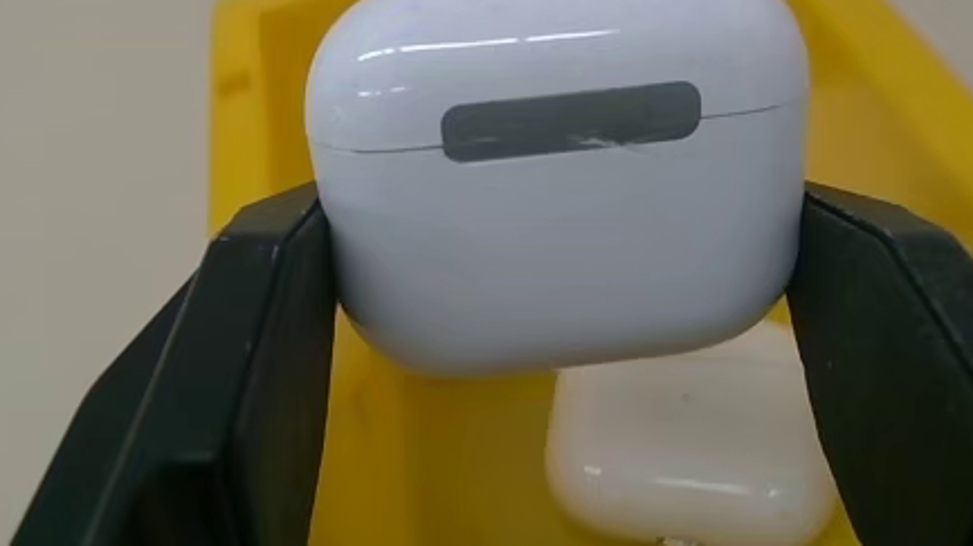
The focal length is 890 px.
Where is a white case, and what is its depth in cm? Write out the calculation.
Location: (553, 160)
Opposite edges: (317, 190), (802, 141)
Span in the image = √((802 − 317)² + (190 − 141)²) = 487 px
Real span ≈ 4.7 cm
Distance = focal length × real span ÷ span in the image = 890 × 4.7 ÷ 487 = 8.6 cm
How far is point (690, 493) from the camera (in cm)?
14.7
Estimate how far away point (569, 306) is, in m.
0.087
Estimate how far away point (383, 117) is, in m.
0.082
